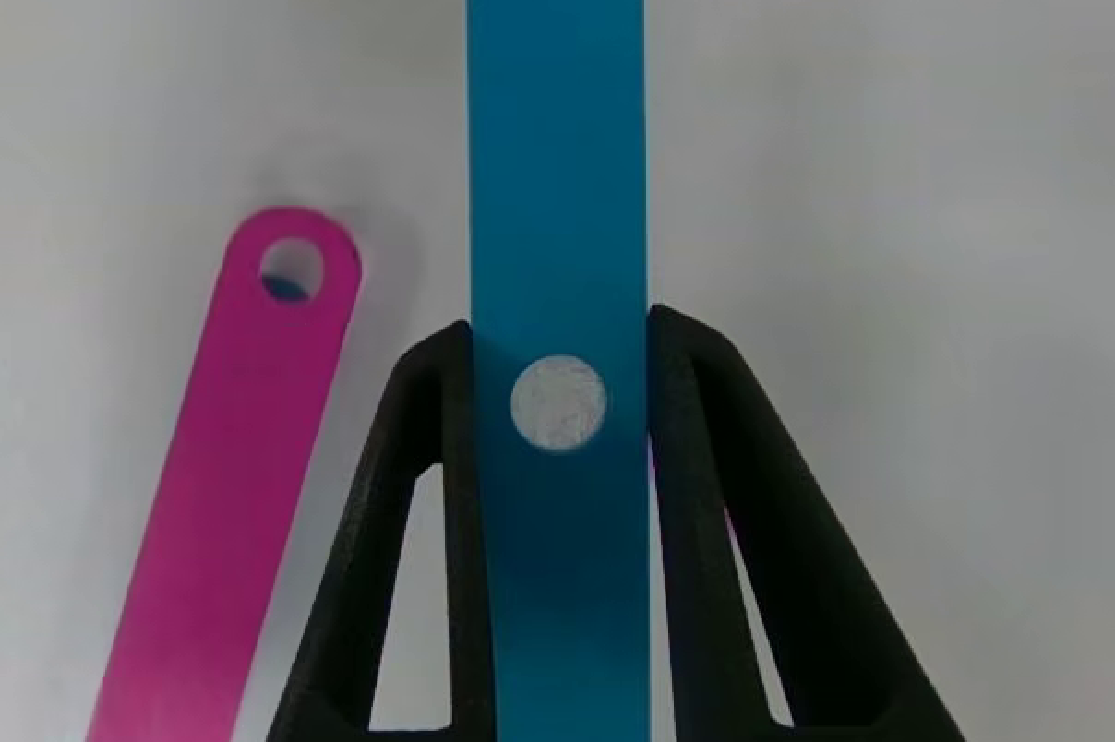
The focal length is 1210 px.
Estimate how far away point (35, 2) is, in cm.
17.7
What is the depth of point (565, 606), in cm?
12.8
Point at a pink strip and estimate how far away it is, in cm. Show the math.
Pixel: (274, 338)
Endpoints: (122, 615), (253, 652)
Apparent size = √((253 - 122)² + (652 - 615)²) = 136 px
Physical size ≈ 1.9 cm
Depth = focal length × physical size / apparent size = 1210 × 1.9 / 136 = 16.9 cm
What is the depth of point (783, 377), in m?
0.197
